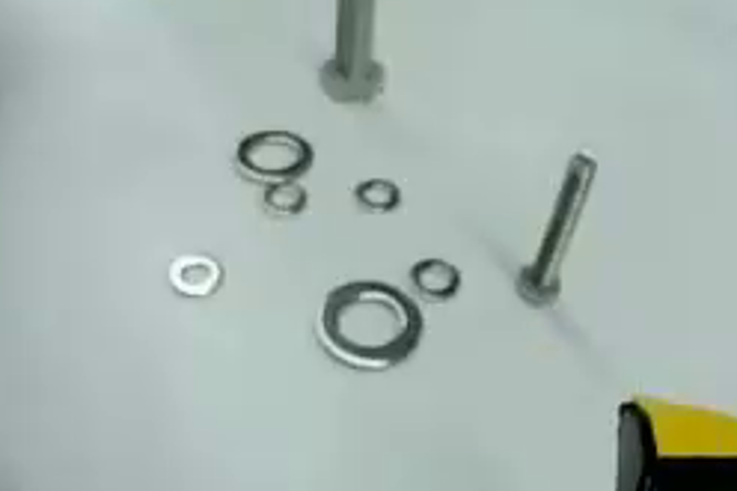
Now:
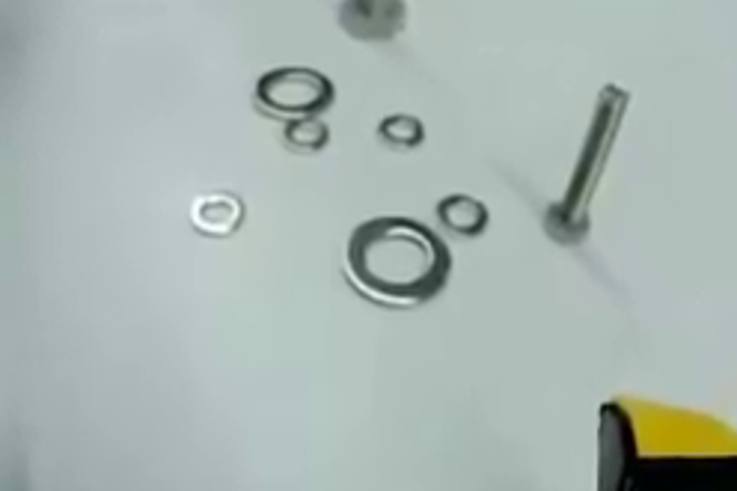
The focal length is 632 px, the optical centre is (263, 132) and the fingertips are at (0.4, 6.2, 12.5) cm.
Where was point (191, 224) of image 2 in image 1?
[171, 285]
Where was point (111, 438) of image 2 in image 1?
[96, 486]
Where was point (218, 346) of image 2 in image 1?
[196, 405]
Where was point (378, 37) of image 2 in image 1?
[357, 100]
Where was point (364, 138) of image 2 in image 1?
[341, 202]
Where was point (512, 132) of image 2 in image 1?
[486, 195]
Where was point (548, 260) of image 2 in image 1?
[519, 322]
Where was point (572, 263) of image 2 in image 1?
[543, 324]
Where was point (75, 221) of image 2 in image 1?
[58, 277]
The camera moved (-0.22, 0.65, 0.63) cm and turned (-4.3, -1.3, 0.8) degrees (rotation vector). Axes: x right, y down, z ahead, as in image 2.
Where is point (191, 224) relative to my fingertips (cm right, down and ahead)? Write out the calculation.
In image 1: (171, 285)
Lens distortion: too large to triangulate
Depth ≈ 22.0 cm
Right of the camera = (x - centre x) * depth / focal length = (191 - 263) * 22.0 / 632 = -2.5 cm
Down from the camera = (y - centre y) * depth / focal length = (224 - 132) * 22.0 / 632 = 3.2 cm
From the fingertips = (right, down, depth) - fingertips = (-2.5, 3.2, 22.0) - (0.4, 6.2, 12.5) = (-2.9, -3.0, 9.5) cm
If I closed now, would that point be between the fingertips? no
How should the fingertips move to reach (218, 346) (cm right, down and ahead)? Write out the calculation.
In image 1: (196, 405)
Lens distortion: too large to triangulate
Depth ≈ 18.1 cm
Right of the camera ≈ -1.3 cm
Down from the camera ≈ 6.4 cm
From the fingertips = (right, down, depth) - fingertips = (-1.3, 6.4, 18.1) - (0.4, 6.2, 12.5) = (-1.7, 0.2, 5.6) cm
If I closed now, would that point be between the fingertips? no
